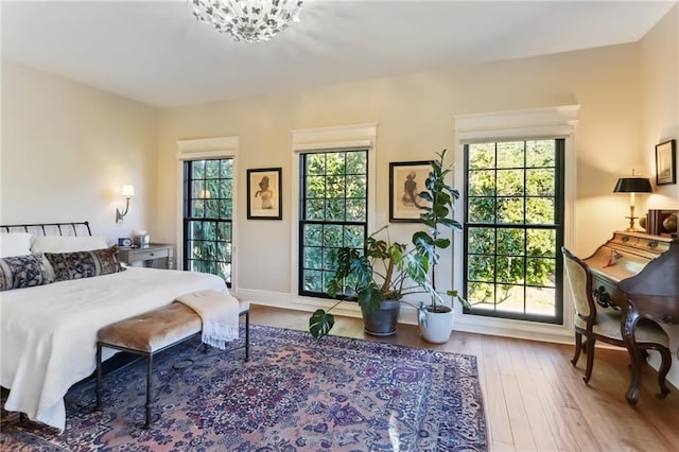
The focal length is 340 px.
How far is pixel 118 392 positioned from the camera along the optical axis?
2.39m

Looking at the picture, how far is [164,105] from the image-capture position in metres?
5.01

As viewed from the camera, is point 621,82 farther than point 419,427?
Yes

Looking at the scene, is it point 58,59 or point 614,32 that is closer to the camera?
point 614,32

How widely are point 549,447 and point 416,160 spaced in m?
2.77

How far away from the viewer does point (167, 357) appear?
2.95 meters

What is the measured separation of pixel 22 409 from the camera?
1.97 metres

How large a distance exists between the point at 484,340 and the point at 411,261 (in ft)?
3.70

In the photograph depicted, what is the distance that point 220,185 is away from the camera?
4.91m

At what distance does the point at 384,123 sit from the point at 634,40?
2348 millimetres

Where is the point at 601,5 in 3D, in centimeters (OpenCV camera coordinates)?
(193, -163, 254)

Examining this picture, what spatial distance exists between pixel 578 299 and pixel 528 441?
4.07ft

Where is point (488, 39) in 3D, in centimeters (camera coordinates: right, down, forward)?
(132, -165, 304)

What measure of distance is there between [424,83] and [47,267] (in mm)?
4063

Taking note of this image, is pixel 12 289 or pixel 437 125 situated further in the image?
pixel 437 125

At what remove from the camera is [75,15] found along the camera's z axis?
2.70 metres

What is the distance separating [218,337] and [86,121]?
3421 mm

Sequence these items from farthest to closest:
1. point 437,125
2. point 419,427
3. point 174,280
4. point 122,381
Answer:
point 437,125
point 174,280
point 122,381
point 419,427

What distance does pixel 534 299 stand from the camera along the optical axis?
3.52m

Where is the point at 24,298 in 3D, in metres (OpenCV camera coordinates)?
(-2.18, 0.50, 2.38)

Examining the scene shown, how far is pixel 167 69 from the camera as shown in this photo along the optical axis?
371cm

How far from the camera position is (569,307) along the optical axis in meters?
3.35

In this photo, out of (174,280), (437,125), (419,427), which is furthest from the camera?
(437,125)
